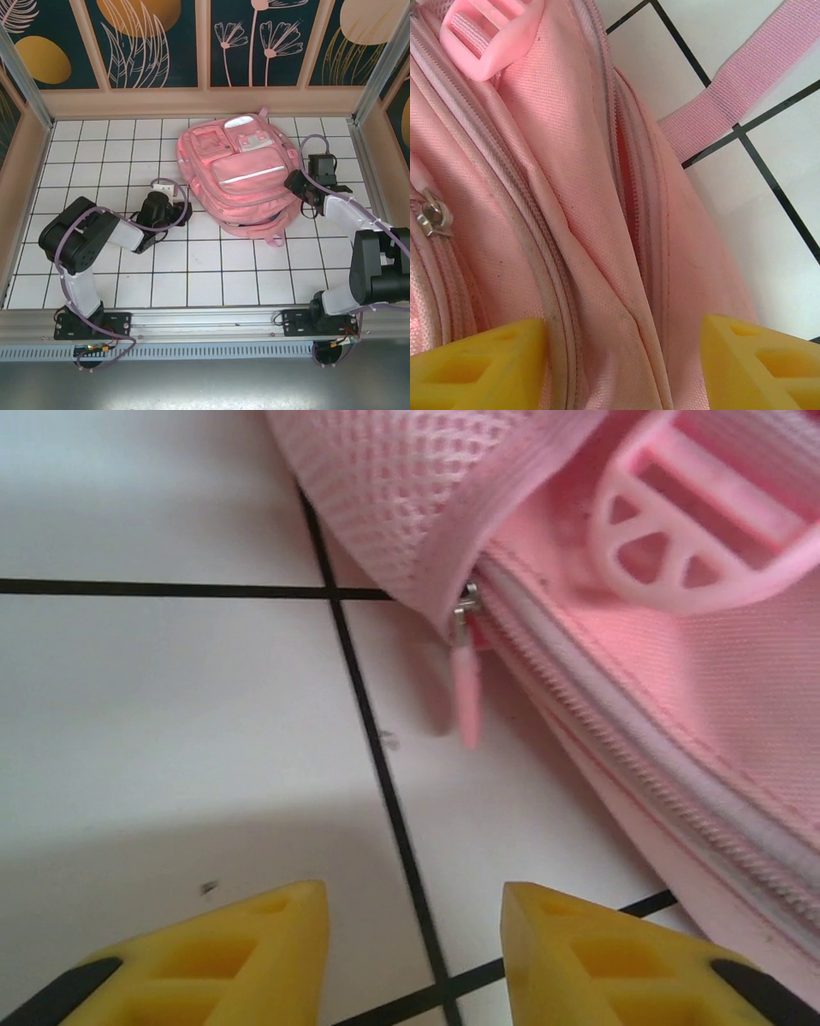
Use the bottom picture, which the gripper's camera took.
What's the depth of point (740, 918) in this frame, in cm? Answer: 11 cm
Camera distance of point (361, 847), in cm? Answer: 11 cm
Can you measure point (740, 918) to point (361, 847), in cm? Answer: 8 cm
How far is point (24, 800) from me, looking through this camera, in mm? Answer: 88 mm
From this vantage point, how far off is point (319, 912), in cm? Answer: 9 cm
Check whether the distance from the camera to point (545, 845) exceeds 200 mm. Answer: No
